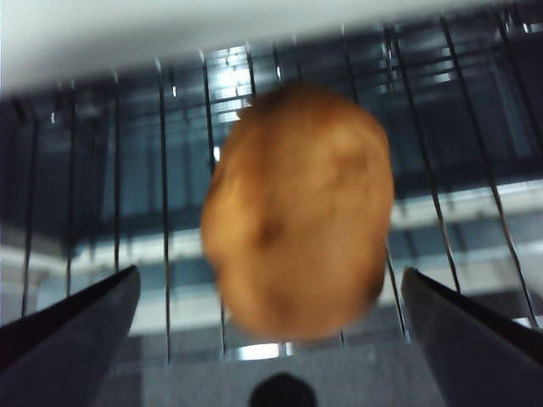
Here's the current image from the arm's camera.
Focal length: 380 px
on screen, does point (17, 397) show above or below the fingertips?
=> Below.
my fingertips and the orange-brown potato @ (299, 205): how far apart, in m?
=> 0.036 metres.
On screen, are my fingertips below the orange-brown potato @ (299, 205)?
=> Yes.
